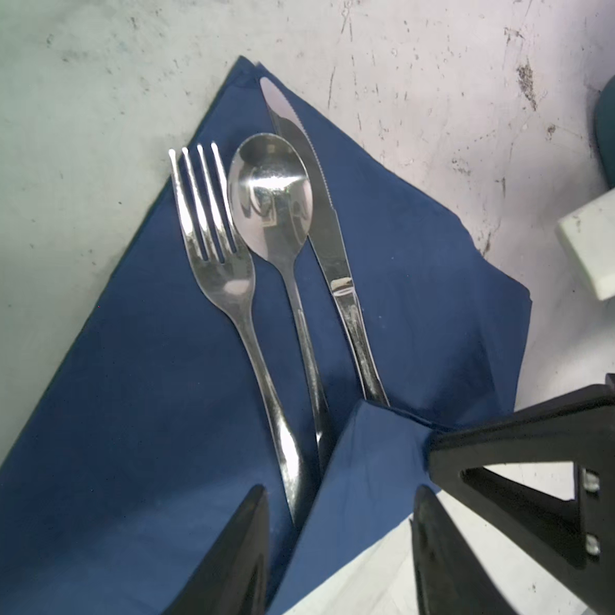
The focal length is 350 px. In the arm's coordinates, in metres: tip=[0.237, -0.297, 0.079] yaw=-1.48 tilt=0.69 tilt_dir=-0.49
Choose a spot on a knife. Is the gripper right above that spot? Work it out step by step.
Knife: at (324, 230)
Spot straight below the gripper: (284, 450)
Offset right in the picture ≈ 0.016 m
Offset up in the picture ≈ 0.089 m
Picture right, in the arm's axes = (cos(yaw), sin(yaw)) = (cos(-1.48), sin(-1.48)) = (0.091, -0.996)
Picture up, in the arm's axes = (-sin(yaw), cos(yaw)) = (0.996, 0.091)
Move = offset right × picture right + offset up × picture up = 0.016 × (0.091, -0.996) + 0.089 × (0.996, 0.091) = (0.090, -0.008) m
New position = tip + move = (0.237, -0.297) + (0.090, -0.008) = (0.327, -0.305) m
Length of the move = √(0.090² + (-0.008)²) = 0.090 m
Lined up (within 0.02 m)? 0.090 ≥ 0.02, so no
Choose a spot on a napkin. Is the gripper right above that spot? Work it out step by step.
Napkin: at (141, 453)
Spot straight below the gripper: (284, 450)
Offset right in the picture ≈ -0.053 m
Offset up in the picture ≈ 0.005 m
Picture right, in the arm's axes = (cos(yaw), sin(yaw)) = (cos(-1.48), sin(-1.48)) = (0.091, -0.996)
Picture up, in the arm's axes = (-sin(yaw), cos(yaw)) = (0.996, 0.091)
Move = offset right × picture right + offset up × picture up = -0.053 × (0.091, -0.996) + 0.005 × (0.996, 0.091) = (0.000, 0.053) m
New position = tip + move = (0.237, -0.297) + (0.000, 0.053) = (0.237, -0.244) m
Length of the move = √(0.000² + 0.053²) = 0.053 m
Lined up (within 0.02 m)? 0.053 ≥ 0.02, so no
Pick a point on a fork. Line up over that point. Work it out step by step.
Fork: at (224, 273)
Spot straight below the gripper: (284, 450)
Offset right in the picture ≈ -0.026 m
Offset up in the picture ≈ 0.068 m
Picture right, in the arm's axes = (cos(yaw), sin(yaw)) = (cos(-1.48), sin(-1.48)) = (0.091, -0.996)
Picture up, in the arm's axes = (-sin(yaw), cos(yaw)) = (0.996, 0.091)
Move = offset right × picture right + offset up × picture up = -0.026 × (0.091, -0.996) + 0.068 × (0.996, 0.091) = (0.065, 0.032) m
New position = tip + move = (0.237, -0.297) + (0.065, 0.032) = (0.302, -0.265) m
Length of the move = √(0.065² + 0.032²) = 0.072 m
Lined up before the move (within 0.02 m)? 0.072 ≥ 0.02, so no
